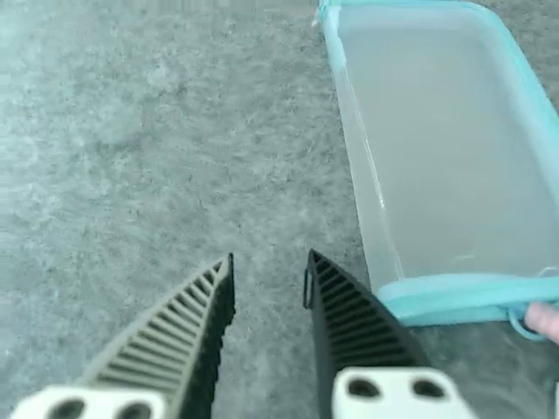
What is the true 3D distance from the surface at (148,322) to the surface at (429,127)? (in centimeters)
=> 19
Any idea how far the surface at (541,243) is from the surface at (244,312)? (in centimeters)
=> 15
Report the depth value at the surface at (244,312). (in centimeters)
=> 19
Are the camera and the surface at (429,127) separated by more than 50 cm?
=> no
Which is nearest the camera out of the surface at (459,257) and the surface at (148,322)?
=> surface at (148,322)
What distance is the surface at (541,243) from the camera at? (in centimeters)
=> 20
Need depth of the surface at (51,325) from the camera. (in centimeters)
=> 18
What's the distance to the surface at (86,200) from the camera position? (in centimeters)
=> 21
